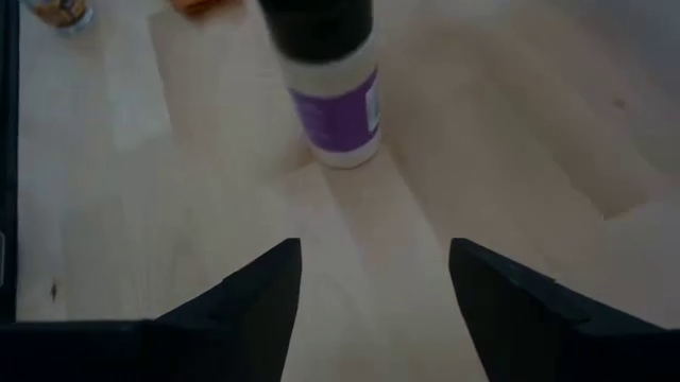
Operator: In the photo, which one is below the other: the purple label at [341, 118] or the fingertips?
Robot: The fingertips.
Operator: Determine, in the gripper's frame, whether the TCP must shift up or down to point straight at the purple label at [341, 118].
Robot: Up.
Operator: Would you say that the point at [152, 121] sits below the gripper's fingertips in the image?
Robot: No.
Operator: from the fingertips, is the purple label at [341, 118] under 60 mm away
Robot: No.
